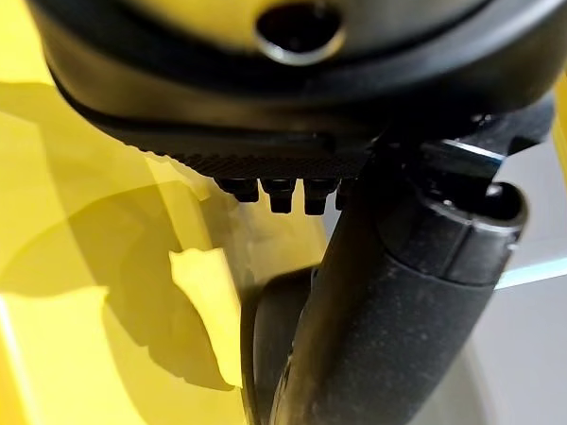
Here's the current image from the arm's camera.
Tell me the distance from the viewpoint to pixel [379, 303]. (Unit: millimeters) about 61 mm
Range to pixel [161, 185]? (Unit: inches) about 5.8 in
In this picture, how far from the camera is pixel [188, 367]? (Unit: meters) about 0.124 m
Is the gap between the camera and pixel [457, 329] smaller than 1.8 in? no
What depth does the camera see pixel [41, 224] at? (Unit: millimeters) about 99 mm
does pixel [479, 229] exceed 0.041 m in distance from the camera yes
